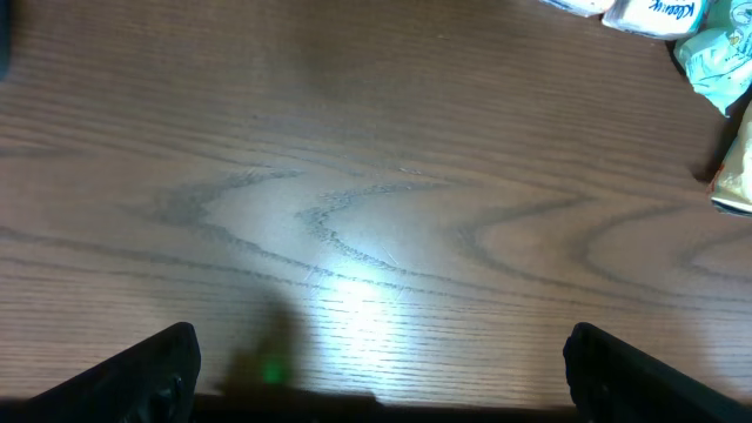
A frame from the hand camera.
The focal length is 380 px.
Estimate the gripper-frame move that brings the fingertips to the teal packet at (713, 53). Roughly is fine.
22 cm right / 6 cm up / 20 cm forward
